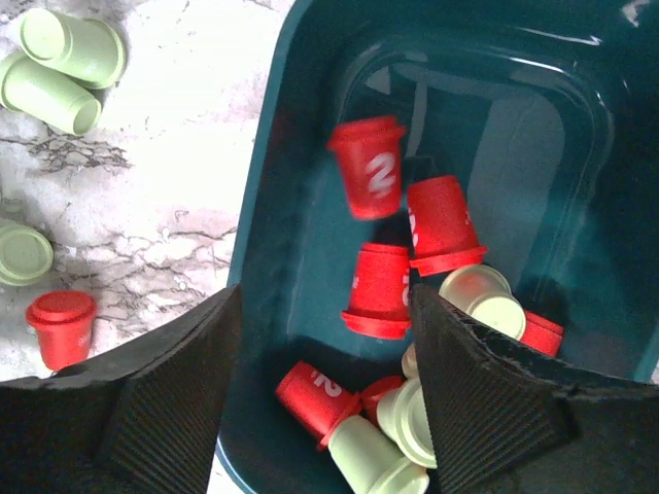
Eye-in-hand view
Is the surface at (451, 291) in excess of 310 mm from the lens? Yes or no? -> No
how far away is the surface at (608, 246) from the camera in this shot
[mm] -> About 180 mm
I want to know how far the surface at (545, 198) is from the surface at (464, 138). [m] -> About 0.050 m
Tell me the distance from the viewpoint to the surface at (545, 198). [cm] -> About 19.9 cm
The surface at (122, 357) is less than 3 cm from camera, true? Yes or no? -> No
